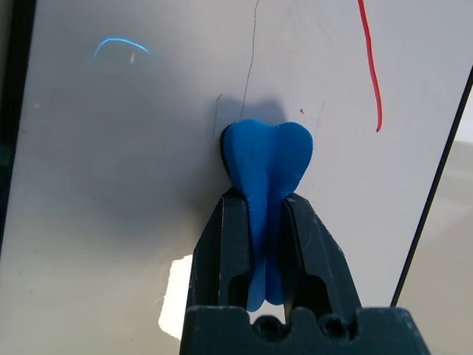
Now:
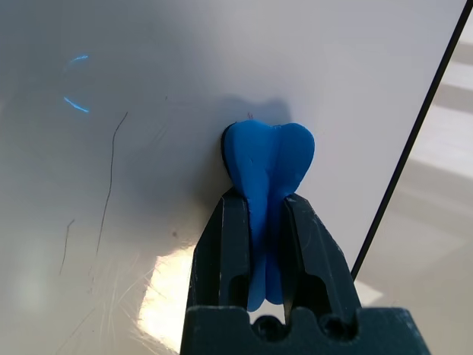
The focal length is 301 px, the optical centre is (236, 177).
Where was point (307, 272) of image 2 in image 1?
on the gripper
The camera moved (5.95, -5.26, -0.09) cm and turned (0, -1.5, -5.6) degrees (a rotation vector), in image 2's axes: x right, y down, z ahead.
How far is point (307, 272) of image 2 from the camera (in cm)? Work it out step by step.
In image 1: it moves with the camera, so can't triangulate
Depth ≈ 8.0 cm
